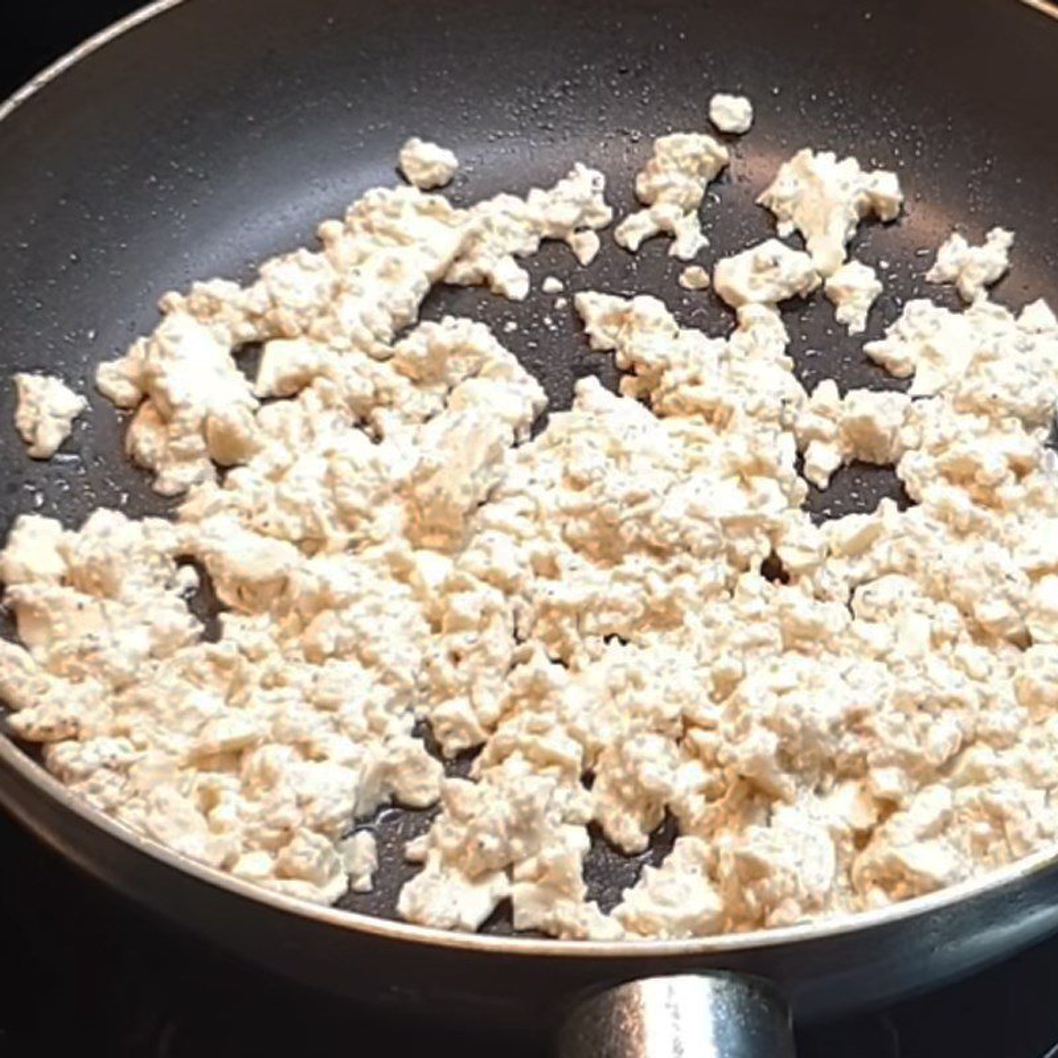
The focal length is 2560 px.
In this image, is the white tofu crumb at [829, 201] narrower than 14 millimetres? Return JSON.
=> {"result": false}
